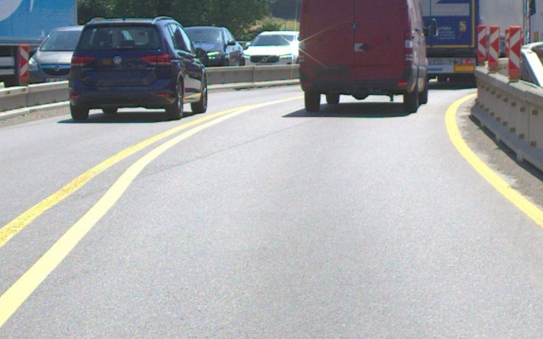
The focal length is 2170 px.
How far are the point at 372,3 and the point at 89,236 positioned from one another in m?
20.2

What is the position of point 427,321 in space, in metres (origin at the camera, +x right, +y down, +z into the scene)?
(0.87, 0.84, 12.13)

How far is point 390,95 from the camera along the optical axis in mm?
36014

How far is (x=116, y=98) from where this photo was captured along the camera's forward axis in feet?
110

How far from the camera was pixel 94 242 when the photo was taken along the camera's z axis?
52.1 feet

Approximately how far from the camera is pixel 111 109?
3414cm

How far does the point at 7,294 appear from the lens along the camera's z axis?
12.9 meters

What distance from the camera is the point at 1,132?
1225 inches

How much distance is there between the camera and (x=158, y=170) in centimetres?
2311

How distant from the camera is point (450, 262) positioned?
587 inches

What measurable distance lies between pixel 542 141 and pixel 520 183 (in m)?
3.46

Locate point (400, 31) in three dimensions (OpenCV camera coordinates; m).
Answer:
(2.13, -2.27, 35.98)

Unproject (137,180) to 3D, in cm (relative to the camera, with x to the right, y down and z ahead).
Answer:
(-134, 11, 2175)

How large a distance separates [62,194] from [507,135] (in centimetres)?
1148

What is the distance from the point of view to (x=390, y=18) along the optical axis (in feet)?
118
